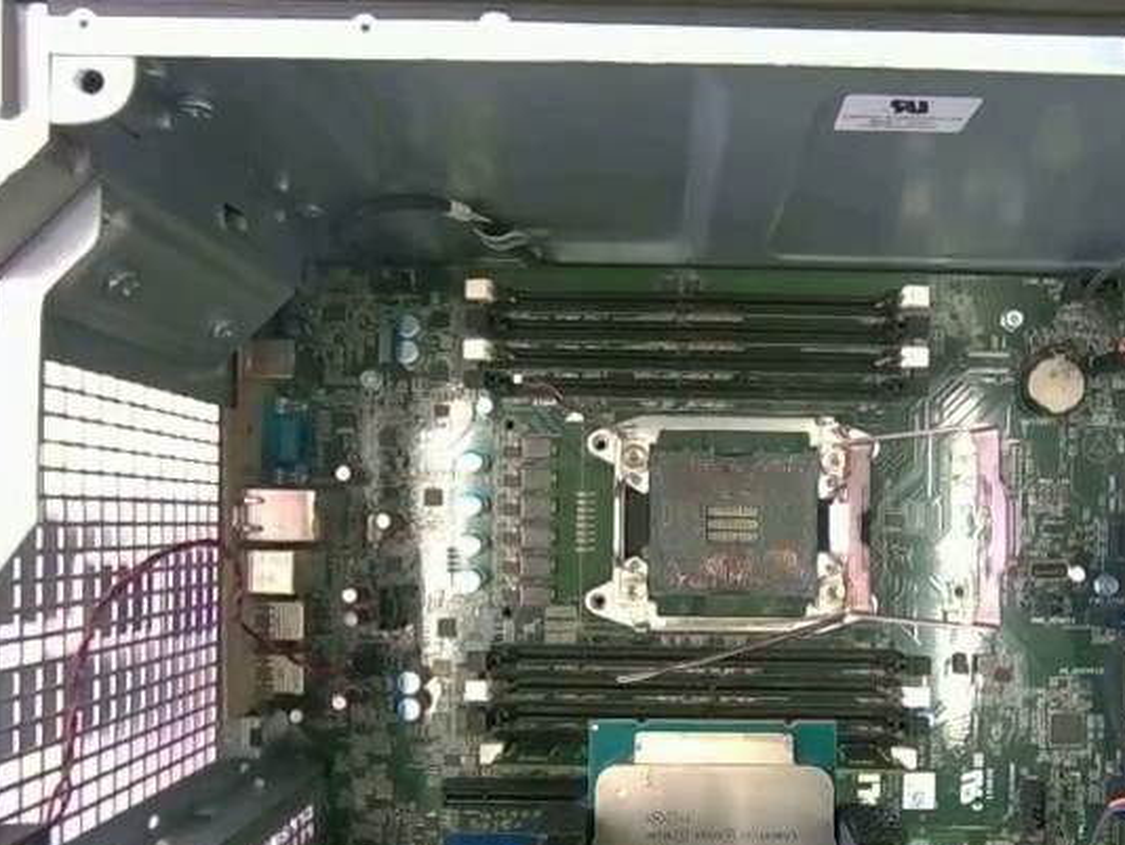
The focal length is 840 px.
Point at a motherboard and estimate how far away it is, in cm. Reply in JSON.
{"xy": [561, 500], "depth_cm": 29.7}
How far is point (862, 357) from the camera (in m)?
0.295
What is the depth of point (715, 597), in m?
0.296
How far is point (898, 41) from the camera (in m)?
0.149
